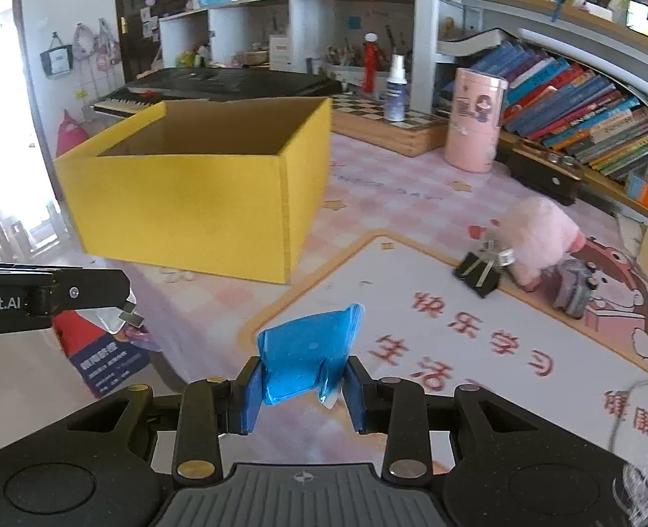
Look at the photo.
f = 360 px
Operator: Looking at this photo, is the spot at pixel (355, 64) or the spot at pixel (466, 230) farther from where the picture was taken?
Robot: spot at pixel (355, 64)
Operator: Of the spot at pixel (573, 328) and the spot at pixel (4, 150), which lies nearer to the camera?
Robot: spot at pixel (573, 328)
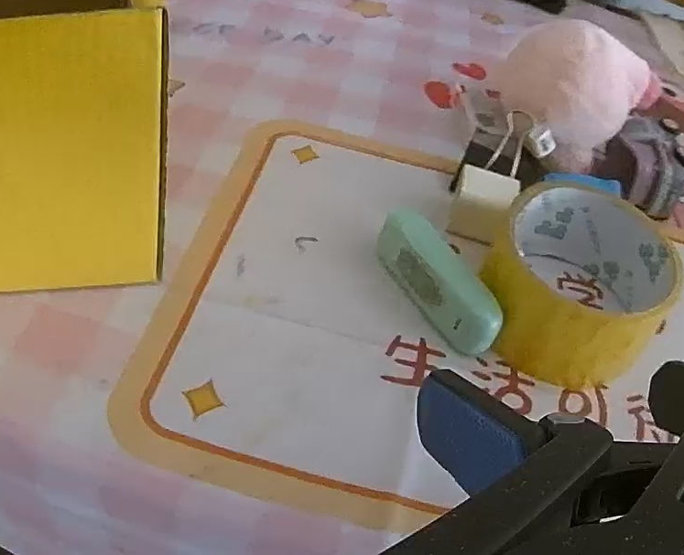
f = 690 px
Operator: Looking at this photo, is the spot at pixel (266, 350) or the spot at pixel (203, 122) farther from where the picture was taken?
Robot: spot at pixel (203, 122)
Operator: Of the spot at pixel (559, 6) and the spot at pixel (607, 127), which lies nearer to the camera?
Robot: spot at pixel (607, 127)
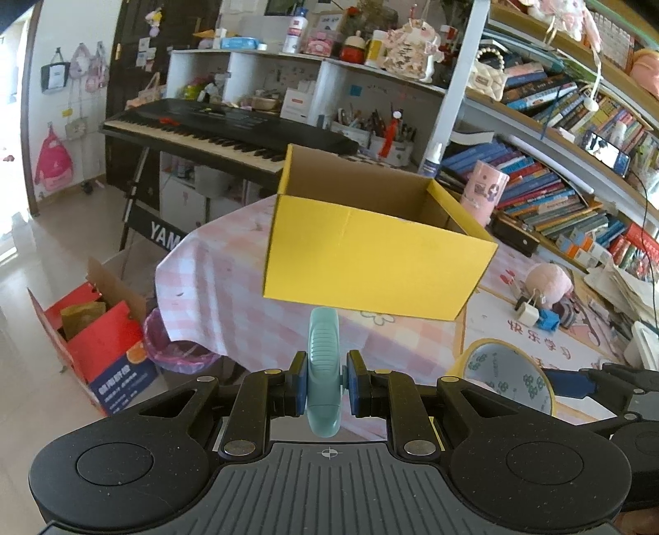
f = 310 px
Operator: Looking at this photo, is the spot at pixel (225, 138) or the spot at pixel (542, 347) farther from where the picture was taken?
Robot: spot at pixel (225, 138)
Operator: Of the spot at pixel (398, 273) and the spot at pixel (167, 226), which lies nearer to the camera?
Robot: spot at pixel (398, 273)
